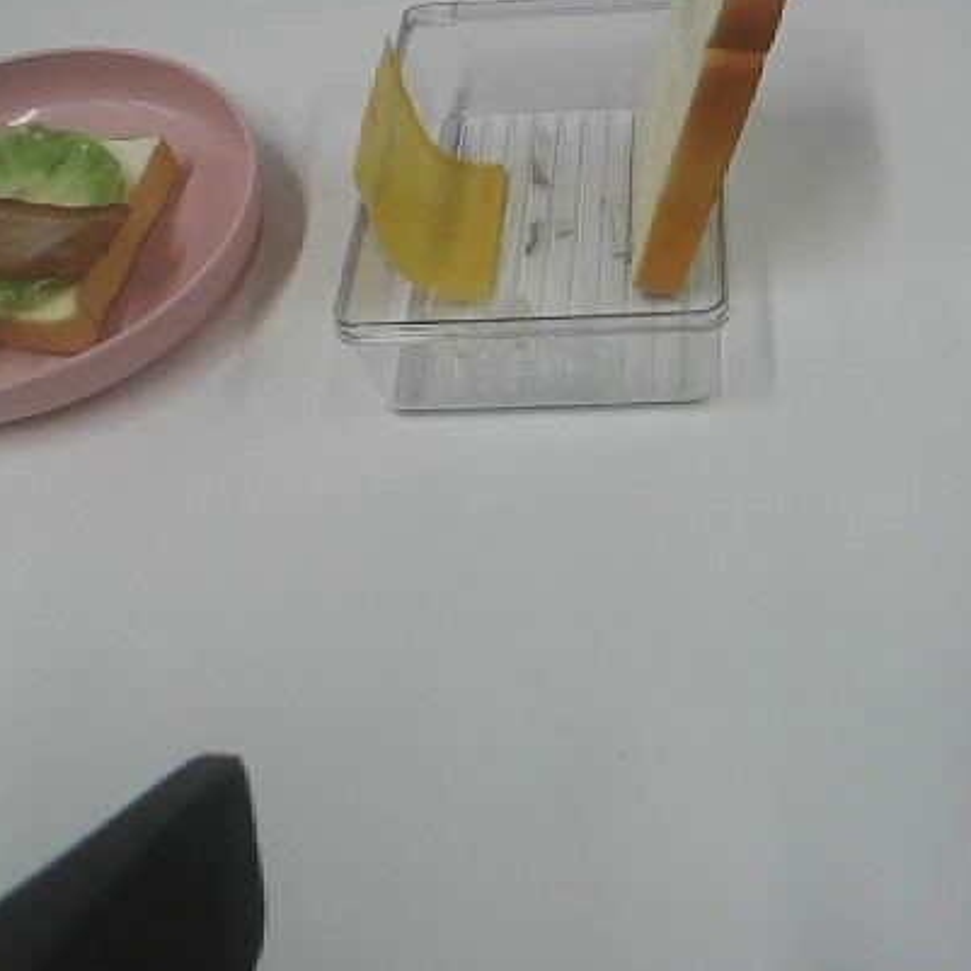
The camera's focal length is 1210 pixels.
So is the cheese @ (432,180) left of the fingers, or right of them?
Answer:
In the photo, the cheese @ (432,180) is found to the left of the gripper.
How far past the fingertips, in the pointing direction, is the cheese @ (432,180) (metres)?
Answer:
The cheese @ (432,180) lies ahead of the gripper tips, along the gripper axis, by 0.410 metres.
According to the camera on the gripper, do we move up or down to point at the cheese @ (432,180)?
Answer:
Per the wrist feed, pointing the jaws at the cheese @ (432,180) needs a move up.
